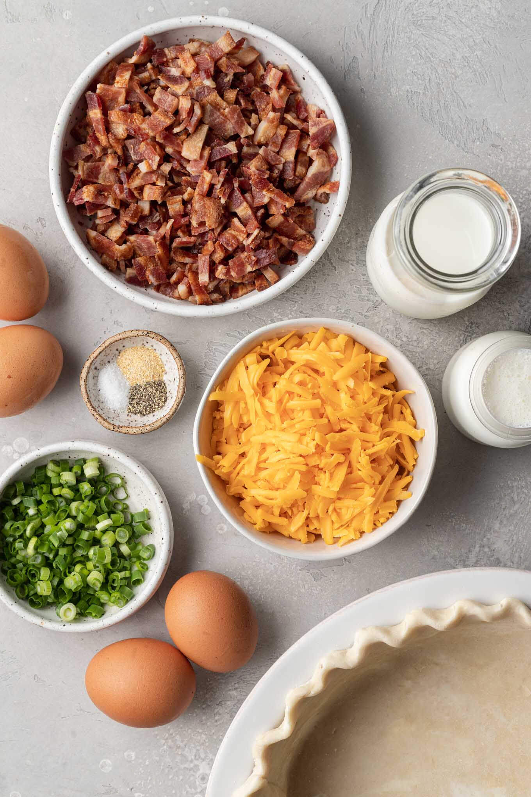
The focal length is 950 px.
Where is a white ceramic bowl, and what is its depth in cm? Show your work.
Position in the image: (171, 37)
Endpoints: (68, 241), (324, 78)
Size in pixels = √((324 − 68)² + (241 − 78)²) = 303 px
Physical size ≈ 16.0 cm
Depth = focal length × physical size / size in pixels = 950 × 16.0 / 303 = 50.2 cm
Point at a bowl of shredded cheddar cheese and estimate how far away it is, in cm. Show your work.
Position in the image: (315, 437)
Endpoints: (215, 375), (420, 500)
Size in pixels = √((420 − 215)² + (500 − 375)²) = 240 px
Physical size ≈ 12.4 cm
Depth = focal length × physical size / size in pixels = 950 × 12.4 / 240 = 49.1 cm
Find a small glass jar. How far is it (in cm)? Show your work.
Position in the image: (407, 261)
Endpoints: (380, 296), (505, 191)
Size in pixels = √((505 − 380)² + (296 − 191)²) = 163 px
Physical size ≈ 8.1 cm
Depth = focal length × physical size / size in pixels = 950 × 8.1 / 163 = 47.2 cm
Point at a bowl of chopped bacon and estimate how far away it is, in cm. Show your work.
Position in the image: (200, 165)
Endpoints: (67, 234), (334, 98)
Size in pixels = √((334 − 67)² + (234 − 98)²) = 300 px
Physical size ≈ 15.9 cm
Depth = focal length × physical size / size in pixels = 950 × 15.9 / 300 = 50.4 cm
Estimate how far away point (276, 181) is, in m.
0.51
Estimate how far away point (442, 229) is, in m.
0.48
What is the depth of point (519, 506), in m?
0.53
